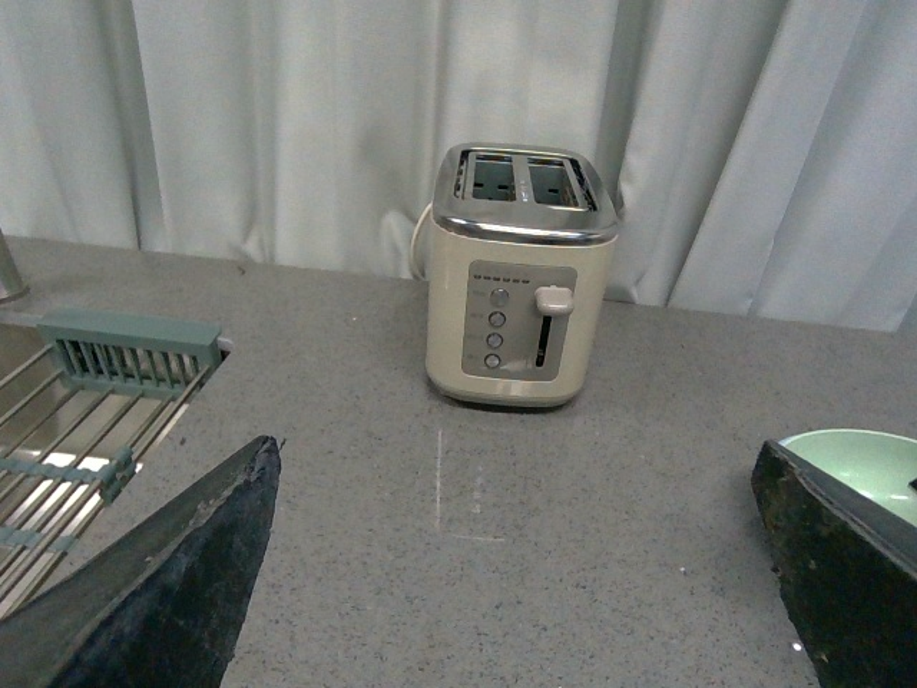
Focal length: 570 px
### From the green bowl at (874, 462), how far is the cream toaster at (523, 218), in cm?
33.3 centimeters.

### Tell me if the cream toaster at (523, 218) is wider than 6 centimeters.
Yes.

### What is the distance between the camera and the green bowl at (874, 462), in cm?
44.1 centimeters.

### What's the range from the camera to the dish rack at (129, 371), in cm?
63.3 centimeters.

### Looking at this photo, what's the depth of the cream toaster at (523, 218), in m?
0.440 meters.

